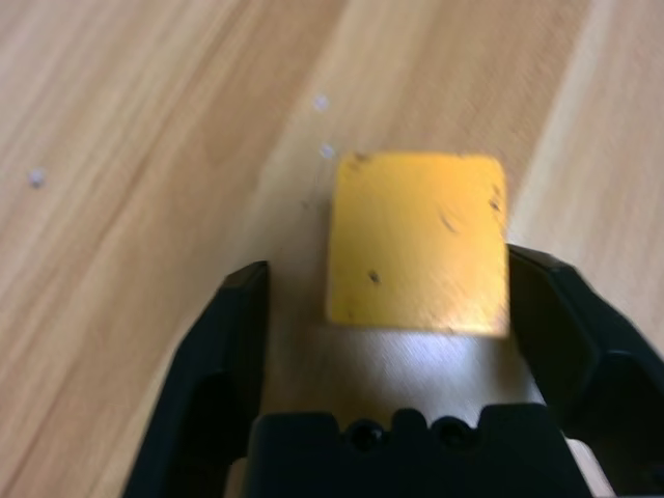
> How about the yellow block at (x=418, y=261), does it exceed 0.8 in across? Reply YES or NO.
YES.
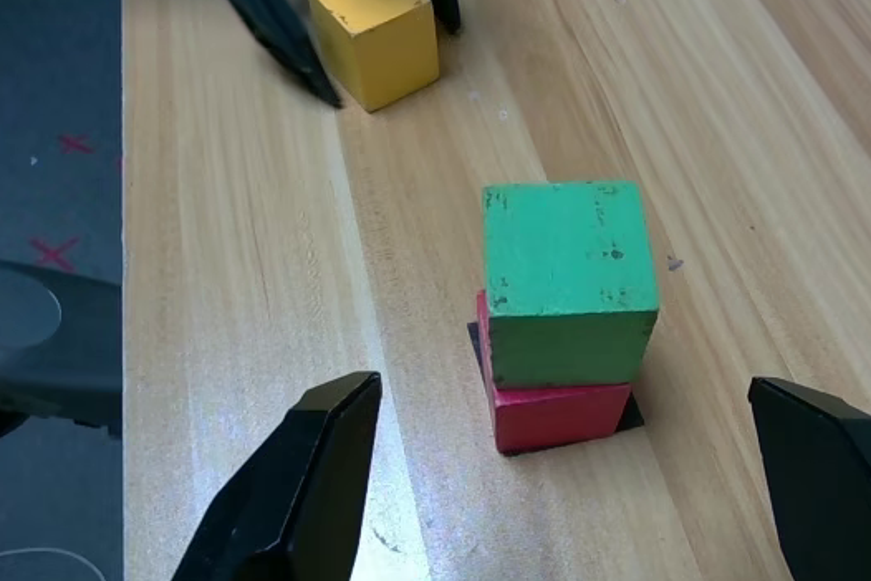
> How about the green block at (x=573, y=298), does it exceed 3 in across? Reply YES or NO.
NO.
